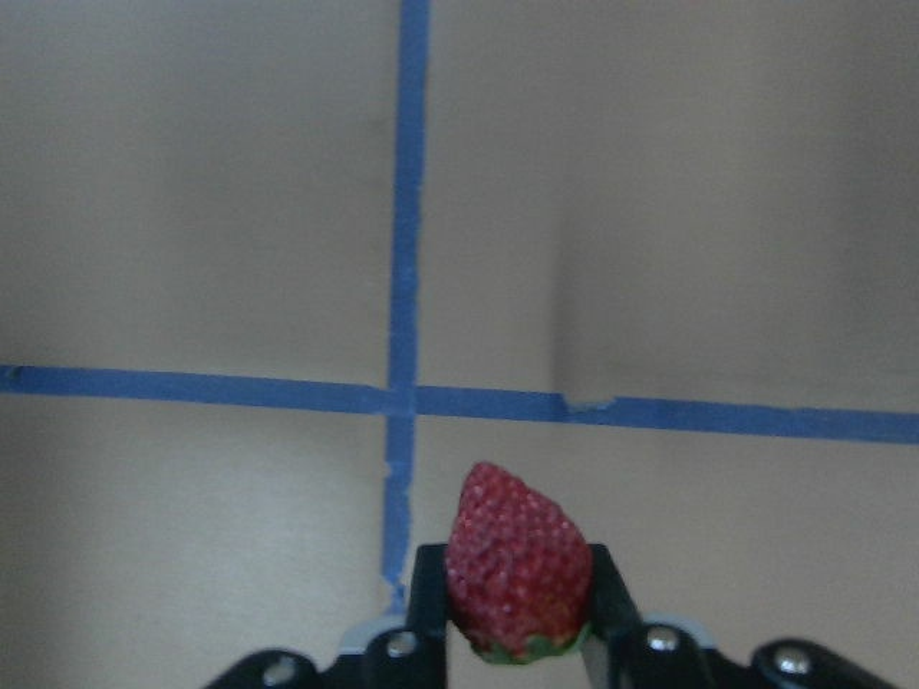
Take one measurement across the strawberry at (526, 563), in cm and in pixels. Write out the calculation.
True span: about 2.9 cm
Opposite edges: (445, 563), (590, 563)
Span in pixels = 590 - 445 = 145 px
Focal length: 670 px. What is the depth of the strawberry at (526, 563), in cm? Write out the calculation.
Depth = focal length * true span / span in pixels = 670 * 2.9 / 145 = 13.4 cm
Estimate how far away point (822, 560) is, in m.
0.212
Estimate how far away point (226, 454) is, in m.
0.224
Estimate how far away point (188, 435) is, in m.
0.224
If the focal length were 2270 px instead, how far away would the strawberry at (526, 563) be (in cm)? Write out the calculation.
Depth = focal length * true span / span in pixels = 2270 * 2.9 / 145 = 45.4 cm
